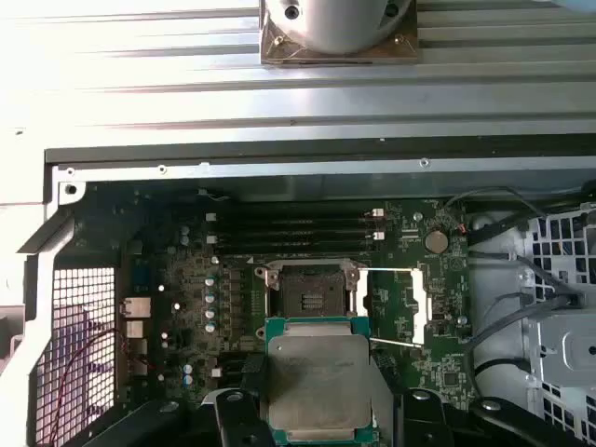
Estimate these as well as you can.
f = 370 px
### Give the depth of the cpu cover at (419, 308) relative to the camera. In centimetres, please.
33.0 cm

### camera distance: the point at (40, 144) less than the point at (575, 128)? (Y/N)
Y

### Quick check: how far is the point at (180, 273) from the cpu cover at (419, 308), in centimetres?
21.9 cm

